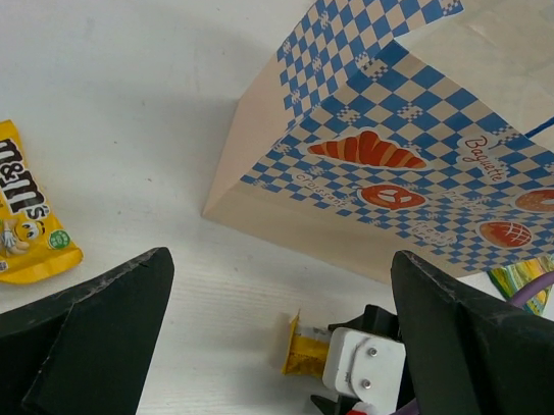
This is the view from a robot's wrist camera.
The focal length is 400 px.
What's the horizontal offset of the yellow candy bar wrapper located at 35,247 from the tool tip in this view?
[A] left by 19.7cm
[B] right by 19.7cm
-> A
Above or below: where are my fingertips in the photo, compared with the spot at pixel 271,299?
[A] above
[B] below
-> A
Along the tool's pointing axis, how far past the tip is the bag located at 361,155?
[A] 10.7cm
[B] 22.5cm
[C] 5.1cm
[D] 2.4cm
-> A
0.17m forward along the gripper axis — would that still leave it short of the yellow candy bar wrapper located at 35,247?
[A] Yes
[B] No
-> B
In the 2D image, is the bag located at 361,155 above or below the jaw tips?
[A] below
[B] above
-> B
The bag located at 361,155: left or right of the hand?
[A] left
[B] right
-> B
